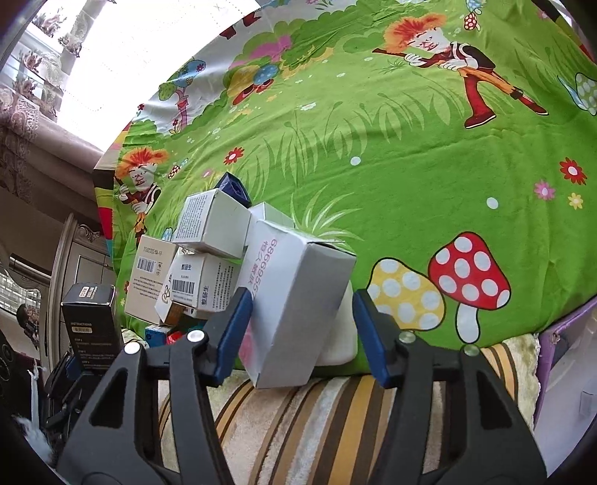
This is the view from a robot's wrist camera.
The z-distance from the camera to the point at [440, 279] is 12.9 centimetres.
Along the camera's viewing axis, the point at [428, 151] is 16.4 centimetres out.
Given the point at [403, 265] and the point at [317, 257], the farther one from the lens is the point at [403, 265].
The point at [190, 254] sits 15.5 centimetres from the camera.
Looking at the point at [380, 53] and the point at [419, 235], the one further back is the point at [380, 53].
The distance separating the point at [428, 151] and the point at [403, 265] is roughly 9.9 centimetres.
